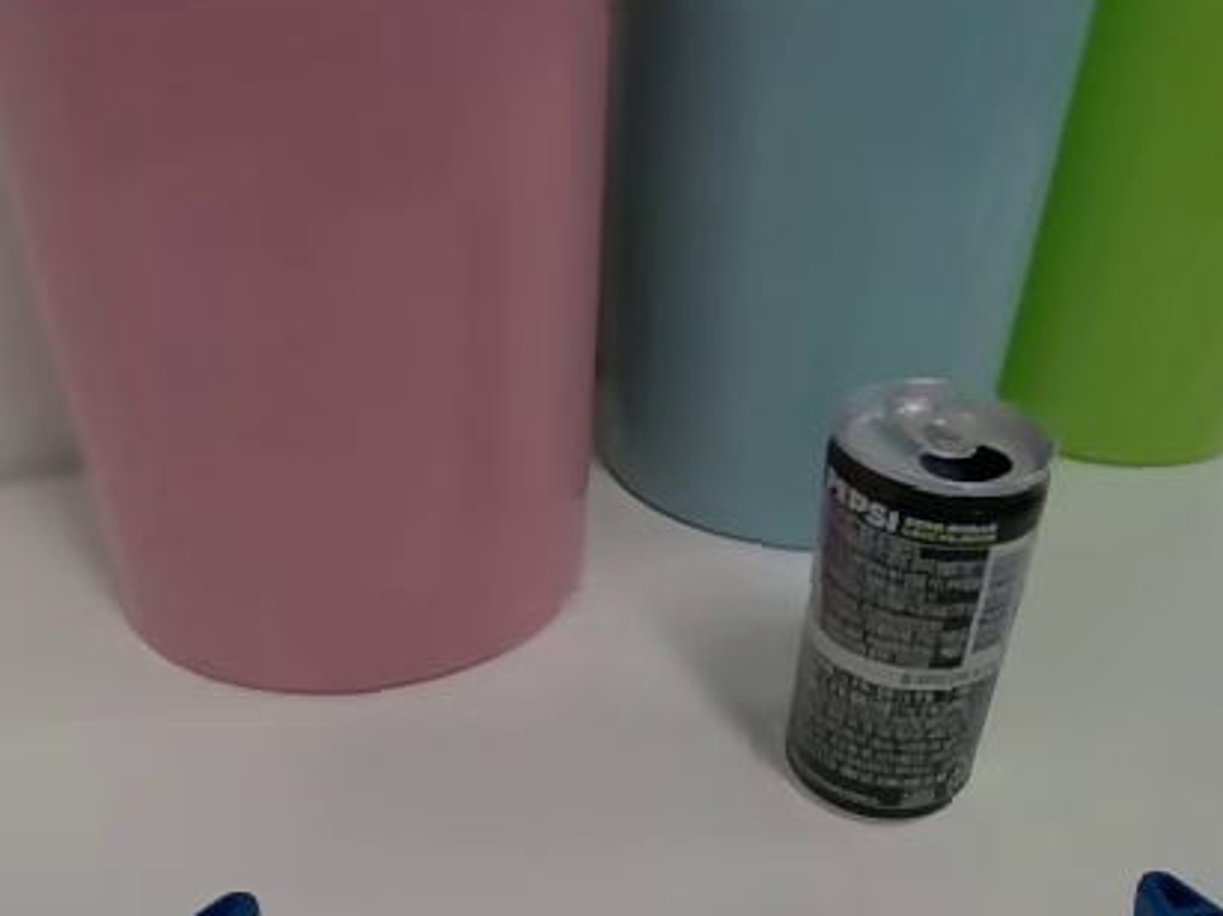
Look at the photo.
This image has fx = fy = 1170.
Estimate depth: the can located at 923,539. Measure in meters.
0.261 meters.
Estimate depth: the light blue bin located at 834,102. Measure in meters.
0.332 meters.
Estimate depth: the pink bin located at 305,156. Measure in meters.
0.251 meters.
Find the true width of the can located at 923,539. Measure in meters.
0.049 meters.
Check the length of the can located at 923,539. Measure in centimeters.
11.1 centimeters.
